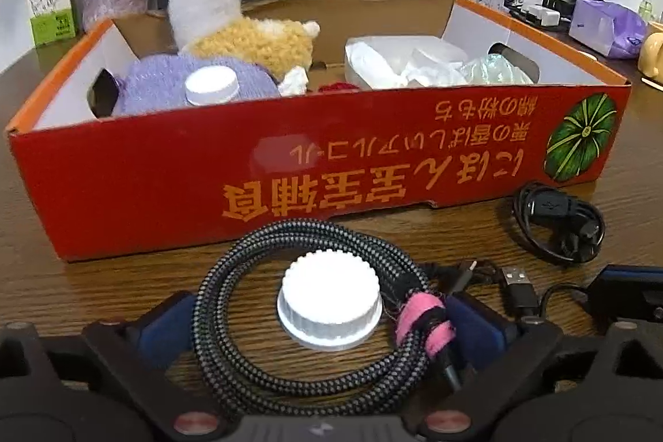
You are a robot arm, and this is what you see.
For a loop over y counting up from 0 in top-left-origin pixel coordinates, which is reached first, the purple tissue pack located at x=609, y=27 or the white cap located at x=330, y=303?
Answer: the purple tissue pack
After mirroring the image left-to-right, which would appear higher, the purple tissue pack located at x=609, y=27 or the white cap located at x=330, y=303?
Answer: the purple tissue pack
To stretch a string straight from the camera to one object, which needs the longer string, the purple tissue pack located at x=609, y=27 or the white cap located at x=330, y=303?
Answer: the purple tissue pack
Putting the purple tissue pack located at x=609, y=27 and the white cap located at x=330, y=303 in a lunchbox without changing their sideways order in the image, on which side does the white cap located at x=330, y=303 end up: left or right?
Answer: left
Scanning the photo from the right edge inward, does the purple tissue pack located at x=609, y=27 show up earlier than the white cap located at x=330, y=303?
Answer: yes
